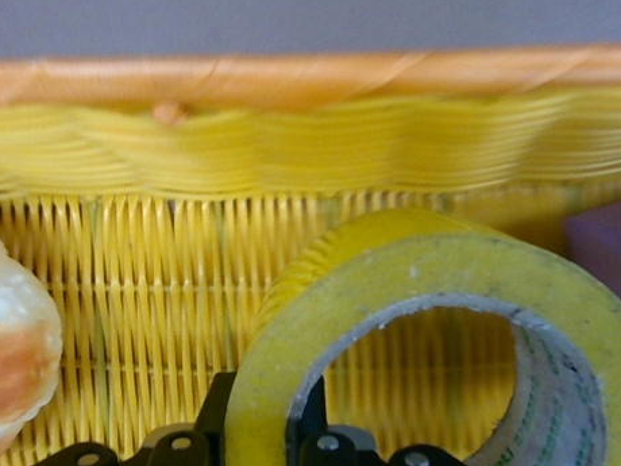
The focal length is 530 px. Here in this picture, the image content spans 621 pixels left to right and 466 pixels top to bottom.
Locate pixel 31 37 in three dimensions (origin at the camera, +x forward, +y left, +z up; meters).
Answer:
(0.186, 0.101, 0.071)

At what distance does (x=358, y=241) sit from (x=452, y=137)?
0.146 feet

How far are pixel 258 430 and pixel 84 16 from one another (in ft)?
0.509

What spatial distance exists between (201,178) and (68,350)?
87 millimetres

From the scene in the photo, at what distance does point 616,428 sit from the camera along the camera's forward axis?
128 millimetres

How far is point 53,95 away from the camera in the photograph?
0.429 feet

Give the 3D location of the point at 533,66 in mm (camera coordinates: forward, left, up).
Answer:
(131, -56, 42)

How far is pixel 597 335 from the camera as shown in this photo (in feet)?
0.406

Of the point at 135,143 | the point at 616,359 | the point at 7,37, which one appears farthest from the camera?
the point at 7,37

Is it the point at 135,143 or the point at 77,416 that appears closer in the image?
the point at 135,143

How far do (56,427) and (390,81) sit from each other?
0.179 meters

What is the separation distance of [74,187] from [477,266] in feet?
0.455

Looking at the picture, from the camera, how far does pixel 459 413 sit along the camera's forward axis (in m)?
0.206

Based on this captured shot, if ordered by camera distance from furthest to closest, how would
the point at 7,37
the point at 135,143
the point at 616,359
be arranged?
1. the point at 7,37
2. the point at 135,143
3. the point at 616,359

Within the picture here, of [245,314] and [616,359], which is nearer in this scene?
[616,359]

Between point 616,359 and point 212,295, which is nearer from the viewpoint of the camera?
point 616,359

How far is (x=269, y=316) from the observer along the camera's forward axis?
134mm

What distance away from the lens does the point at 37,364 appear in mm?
163

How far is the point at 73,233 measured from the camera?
0.193 meters

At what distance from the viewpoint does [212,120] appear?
0.461ft

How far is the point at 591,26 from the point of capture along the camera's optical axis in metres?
0.191

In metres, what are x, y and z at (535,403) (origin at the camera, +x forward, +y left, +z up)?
(0.163, -0.070, -0.053)

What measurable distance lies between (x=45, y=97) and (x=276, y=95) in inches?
2.33
